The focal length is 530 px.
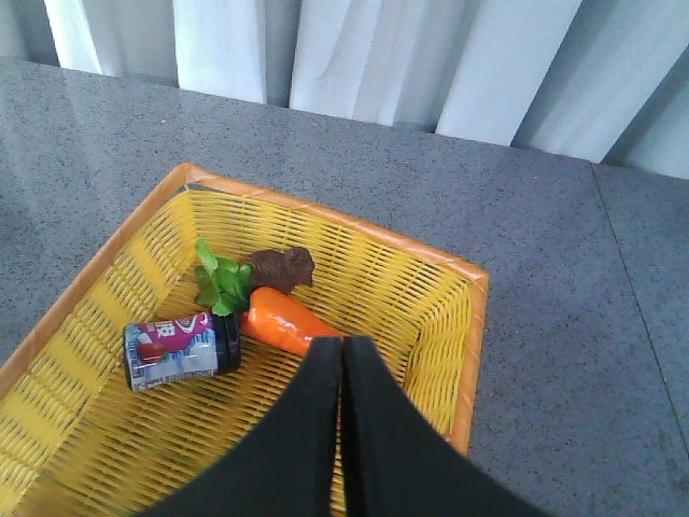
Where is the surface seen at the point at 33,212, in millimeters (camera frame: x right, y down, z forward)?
(-279, -30, 485)

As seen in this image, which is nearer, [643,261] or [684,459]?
[684,459]

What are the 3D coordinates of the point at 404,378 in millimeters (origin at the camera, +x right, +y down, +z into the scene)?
(53, 110, 442)

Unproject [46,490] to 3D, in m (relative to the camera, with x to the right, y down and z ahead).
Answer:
(-0.189, 0.157, 0.344)

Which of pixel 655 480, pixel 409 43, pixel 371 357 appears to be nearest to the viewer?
pixel 371 357

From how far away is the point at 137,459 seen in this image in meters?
0.369

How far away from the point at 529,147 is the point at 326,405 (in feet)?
2.184

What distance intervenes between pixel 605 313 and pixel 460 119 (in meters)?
0.276

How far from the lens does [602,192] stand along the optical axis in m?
0.647

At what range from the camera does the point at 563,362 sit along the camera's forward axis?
1.599 ft

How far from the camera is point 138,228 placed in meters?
0.412

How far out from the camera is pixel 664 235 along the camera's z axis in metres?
0.618

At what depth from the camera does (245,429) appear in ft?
1.296

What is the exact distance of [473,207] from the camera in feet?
1.943

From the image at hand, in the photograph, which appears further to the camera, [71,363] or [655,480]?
[655,480]

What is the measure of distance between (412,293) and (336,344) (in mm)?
367

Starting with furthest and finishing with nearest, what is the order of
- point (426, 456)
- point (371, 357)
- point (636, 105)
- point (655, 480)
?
point (636, 105) → point (655, 480) → point (371, 357) → point (426, 456)

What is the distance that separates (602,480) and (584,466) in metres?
0.016

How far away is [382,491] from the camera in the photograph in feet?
0.197

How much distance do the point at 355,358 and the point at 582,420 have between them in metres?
0.428

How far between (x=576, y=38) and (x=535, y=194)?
0.171m

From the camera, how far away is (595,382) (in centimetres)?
47.9

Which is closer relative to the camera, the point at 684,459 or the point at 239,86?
the point at 684,459
